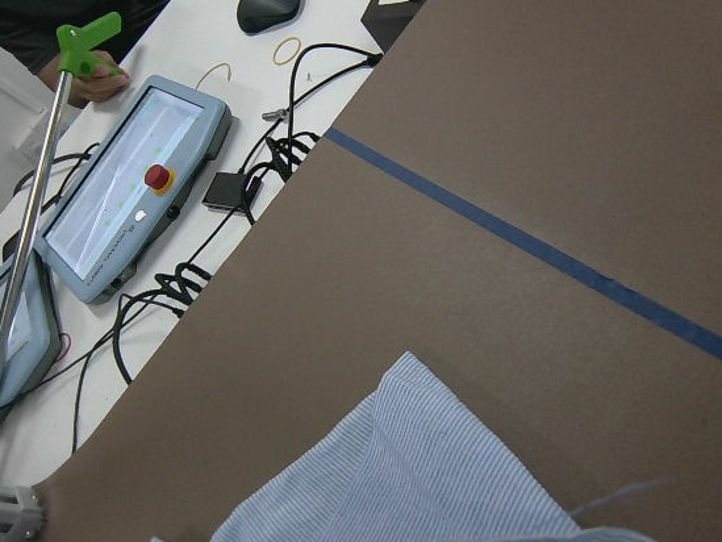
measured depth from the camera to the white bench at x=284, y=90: 75.2 cm
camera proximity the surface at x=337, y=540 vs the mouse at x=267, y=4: The surface at x=337, y=540
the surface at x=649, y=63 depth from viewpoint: 36.9 cm
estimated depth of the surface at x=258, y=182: 68.9 cm
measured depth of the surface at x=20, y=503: 46.8 cm
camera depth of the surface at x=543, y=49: 42.1 cm
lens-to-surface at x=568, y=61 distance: 40.4 cm
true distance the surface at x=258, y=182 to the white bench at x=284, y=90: 14.1 cm
